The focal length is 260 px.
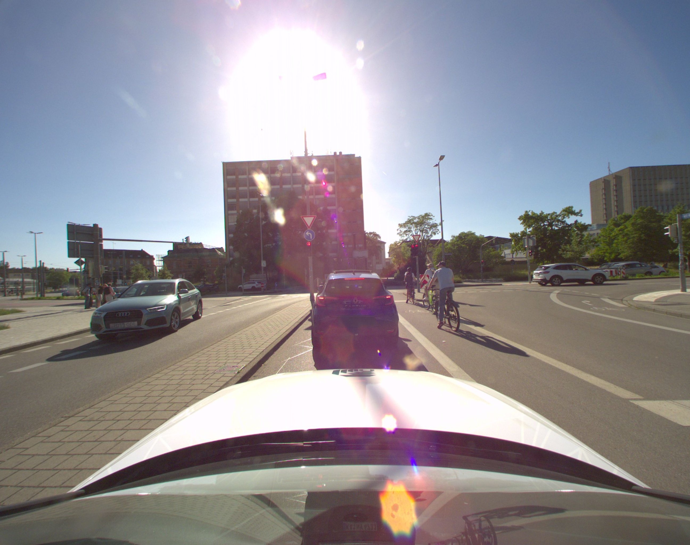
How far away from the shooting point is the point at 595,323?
7135 mm

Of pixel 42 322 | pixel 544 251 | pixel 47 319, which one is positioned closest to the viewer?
pixel 42 322

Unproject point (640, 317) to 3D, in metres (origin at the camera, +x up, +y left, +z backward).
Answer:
(-1.37, -8.61, -7.66)

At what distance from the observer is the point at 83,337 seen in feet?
25.6

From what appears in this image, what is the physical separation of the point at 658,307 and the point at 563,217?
46.0m

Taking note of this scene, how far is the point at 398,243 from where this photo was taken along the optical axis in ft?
233

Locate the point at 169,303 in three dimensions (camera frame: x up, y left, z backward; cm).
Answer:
(-96, 531, -761)

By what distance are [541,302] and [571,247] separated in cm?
3402

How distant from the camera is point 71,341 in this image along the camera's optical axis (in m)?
7.22

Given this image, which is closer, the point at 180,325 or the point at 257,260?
the point at 180,325

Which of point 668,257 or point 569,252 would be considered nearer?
point 569,252

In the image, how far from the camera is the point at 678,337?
219 inches

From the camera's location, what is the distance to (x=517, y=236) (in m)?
47.6

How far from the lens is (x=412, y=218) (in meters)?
66.4

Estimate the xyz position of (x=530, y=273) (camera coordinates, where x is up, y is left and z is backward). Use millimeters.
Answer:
(-165, -13873, -19798)

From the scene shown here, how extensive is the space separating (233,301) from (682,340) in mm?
19179

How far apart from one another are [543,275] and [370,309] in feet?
64.5

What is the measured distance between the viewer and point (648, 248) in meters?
46.5

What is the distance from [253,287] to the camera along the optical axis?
43.0 meters

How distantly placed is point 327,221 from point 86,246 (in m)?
40.6

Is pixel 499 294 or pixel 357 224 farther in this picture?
pixel 357 224

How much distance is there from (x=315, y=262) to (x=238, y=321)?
44372 mm

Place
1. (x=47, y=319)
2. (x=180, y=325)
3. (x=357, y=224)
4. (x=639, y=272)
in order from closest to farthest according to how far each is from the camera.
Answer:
(x=180, y=325)
(x=47, y=319)
(x=639, y=272)
(x=357, y=224)
